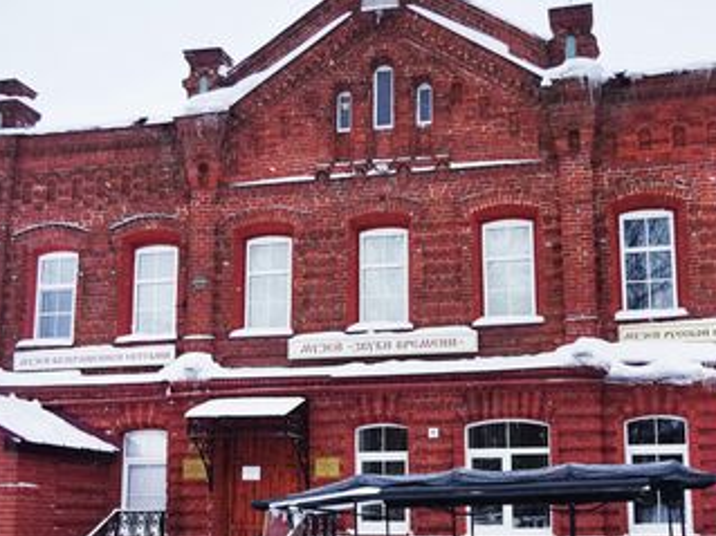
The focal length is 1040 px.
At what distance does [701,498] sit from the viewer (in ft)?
50.8

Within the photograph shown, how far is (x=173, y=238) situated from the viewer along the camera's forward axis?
1927 cm

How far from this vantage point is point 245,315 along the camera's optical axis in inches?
730

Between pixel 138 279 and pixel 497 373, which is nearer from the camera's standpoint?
pixel 497 373

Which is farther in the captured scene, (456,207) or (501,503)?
(456,207)

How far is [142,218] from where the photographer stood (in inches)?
762

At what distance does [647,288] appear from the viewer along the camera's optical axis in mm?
16929

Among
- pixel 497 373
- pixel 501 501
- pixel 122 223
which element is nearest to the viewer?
pixel 501 501

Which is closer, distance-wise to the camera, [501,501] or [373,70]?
[501,501]

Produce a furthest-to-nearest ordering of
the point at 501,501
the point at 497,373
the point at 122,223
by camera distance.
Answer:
1. the point at 122,223
2. the point at 497,373
3. the point at 501,501

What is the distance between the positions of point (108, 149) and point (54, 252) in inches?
86.5

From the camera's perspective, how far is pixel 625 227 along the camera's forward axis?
17.3 m

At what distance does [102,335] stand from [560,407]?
8448 mm

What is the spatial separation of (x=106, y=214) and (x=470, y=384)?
7699mm

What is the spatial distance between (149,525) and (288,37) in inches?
363

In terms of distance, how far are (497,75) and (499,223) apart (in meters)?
2.54

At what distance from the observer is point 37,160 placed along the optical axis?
2013 centimetres

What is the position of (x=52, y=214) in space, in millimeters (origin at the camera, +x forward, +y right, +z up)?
(19842, -5745, 999)

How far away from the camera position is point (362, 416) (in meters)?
17.0

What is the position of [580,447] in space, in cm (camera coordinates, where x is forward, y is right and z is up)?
(1590, 347, -279)

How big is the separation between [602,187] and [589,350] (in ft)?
9.54

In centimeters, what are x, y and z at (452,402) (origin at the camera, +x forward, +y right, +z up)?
(1670, 153, -219)

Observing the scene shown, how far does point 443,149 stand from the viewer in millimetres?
17980
